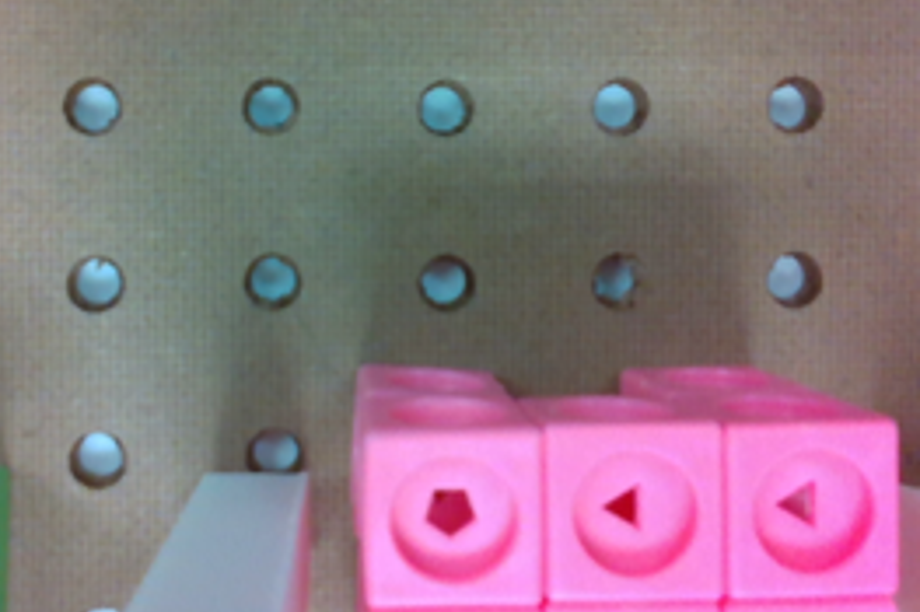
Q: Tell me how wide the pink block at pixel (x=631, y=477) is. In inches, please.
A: 0.7 inches.
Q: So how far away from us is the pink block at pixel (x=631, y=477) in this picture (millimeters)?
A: 118 millimeters.
